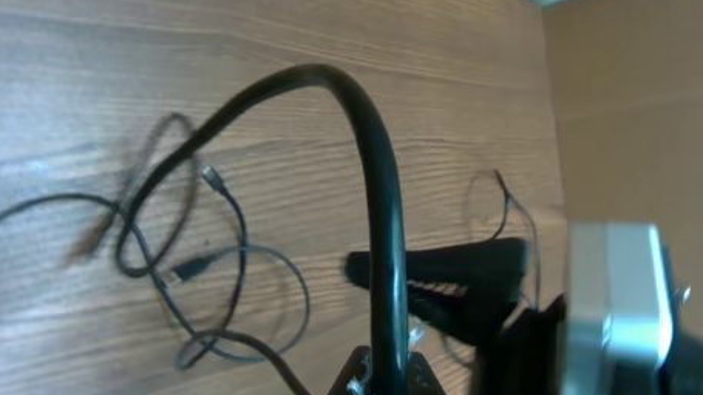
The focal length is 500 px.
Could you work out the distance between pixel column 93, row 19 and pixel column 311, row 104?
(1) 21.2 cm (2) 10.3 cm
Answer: (1)
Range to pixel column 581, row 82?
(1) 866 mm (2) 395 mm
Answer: (1)
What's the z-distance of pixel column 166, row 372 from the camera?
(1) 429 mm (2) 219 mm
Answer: (1)
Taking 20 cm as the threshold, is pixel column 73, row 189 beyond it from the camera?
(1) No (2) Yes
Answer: (2)
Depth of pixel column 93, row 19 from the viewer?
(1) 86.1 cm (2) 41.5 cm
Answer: (2)
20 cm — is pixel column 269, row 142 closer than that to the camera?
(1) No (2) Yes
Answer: (1)
